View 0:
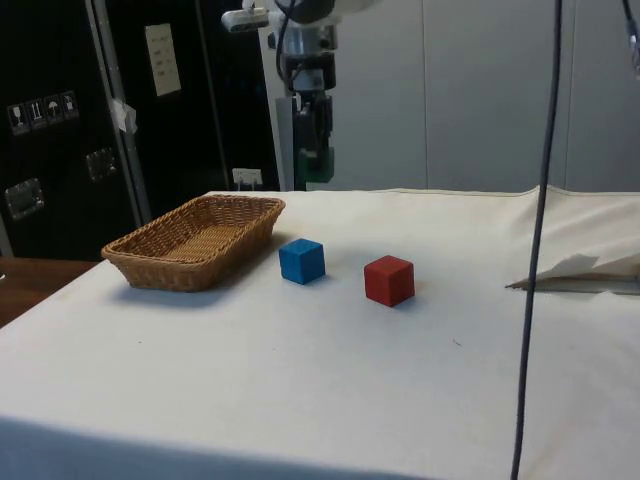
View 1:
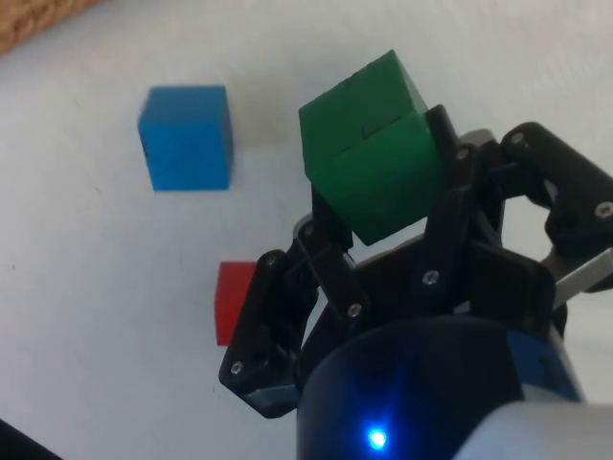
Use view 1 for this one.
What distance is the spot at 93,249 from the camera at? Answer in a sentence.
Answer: It's about 18.6 inches away.
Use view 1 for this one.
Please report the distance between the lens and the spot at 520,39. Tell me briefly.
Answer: Around 14.6 inches.
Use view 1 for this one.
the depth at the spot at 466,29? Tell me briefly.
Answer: Approximately 14.4 inches.
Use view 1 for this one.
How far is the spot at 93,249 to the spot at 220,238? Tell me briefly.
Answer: Roughly 4.1 inches in a straight line.
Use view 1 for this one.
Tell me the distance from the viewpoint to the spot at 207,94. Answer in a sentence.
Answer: Its depth is about 14.8 inches.
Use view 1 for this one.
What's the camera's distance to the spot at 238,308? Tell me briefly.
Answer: Looks like 17.5 inches.
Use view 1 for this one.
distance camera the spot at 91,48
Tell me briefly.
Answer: Maybe 14.5 inches.
